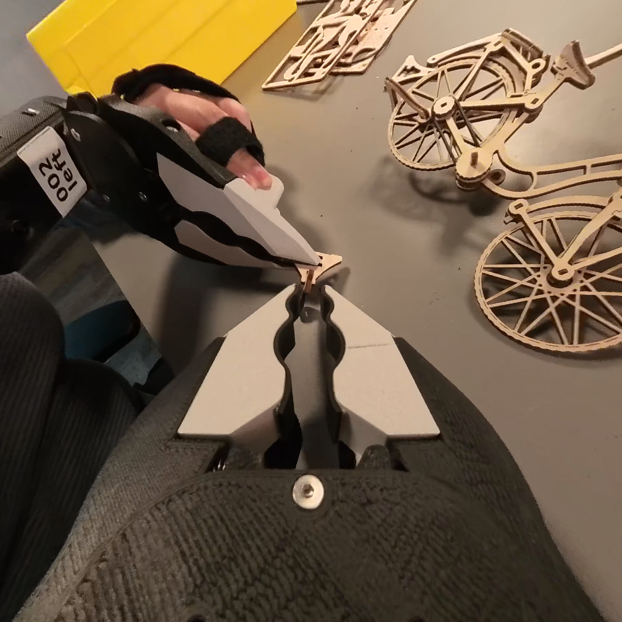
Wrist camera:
> What's farther from the viewpoint: the surface at (21,444) or the surface at (92,258)? Tell me briefly.
It would be the surface at (92,258).
> Length of the straight line joining the surface at (371,444) and the surface at (58,147)? Measure in cm. No need to be exact. Tell me briefly.
About 22 cm, straight-line.
> Along the viewing direction, how far away is the surface at (101,272)? Measure in cm. No need to be exact. Tell me briefly.
The depth is 146 cm.
> Could you check which is nearer to the camera, the surface at (371,444) or the surface at (589,434)? Tell me briefly.
Looks like the surface at (371,444).
> What's the depth of the surface at (562,58) in this frame? Measure in cm. No need to be exact. Tell me briefly.
About 13 cm.
> Looking at this photo, what's the depth of the surface at (58,147)? Measure in cm. No need to be exact. Tell me briefly.
15 cm or so.
